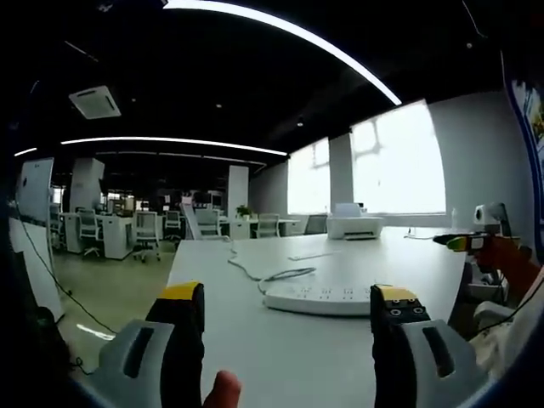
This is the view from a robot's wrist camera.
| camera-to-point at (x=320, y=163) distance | 4.12 m |
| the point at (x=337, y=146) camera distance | 3.64 m |
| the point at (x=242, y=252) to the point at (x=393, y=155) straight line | 2.94 m |
